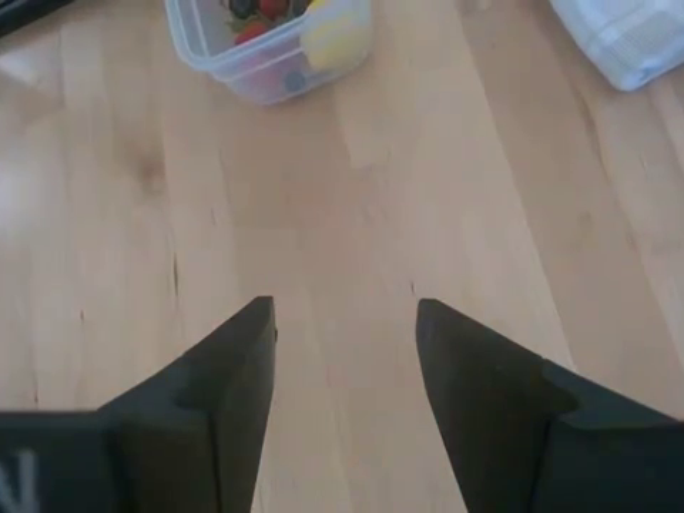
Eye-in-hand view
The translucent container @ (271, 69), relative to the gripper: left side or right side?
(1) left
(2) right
1
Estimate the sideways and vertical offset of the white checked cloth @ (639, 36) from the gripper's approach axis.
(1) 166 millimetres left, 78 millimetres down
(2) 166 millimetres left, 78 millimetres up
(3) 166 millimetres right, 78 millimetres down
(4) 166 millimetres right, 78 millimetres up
4
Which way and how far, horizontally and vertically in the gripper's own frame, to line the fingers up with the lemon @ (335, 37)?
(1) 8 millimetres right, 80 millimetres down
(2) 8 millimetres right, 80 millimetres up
2
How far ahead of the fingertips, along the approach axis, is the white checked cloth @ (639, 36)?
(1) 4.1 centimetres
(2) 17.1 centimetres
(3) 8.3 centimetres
2
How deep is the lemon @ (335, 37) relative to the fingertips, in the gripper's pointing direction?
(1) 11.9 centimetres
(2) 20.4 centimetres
2
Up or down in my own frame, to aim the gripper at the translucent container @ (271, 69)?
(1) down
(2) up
2
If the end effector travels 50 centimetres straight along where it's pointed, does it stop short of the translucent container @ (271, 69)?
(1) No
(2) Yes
1
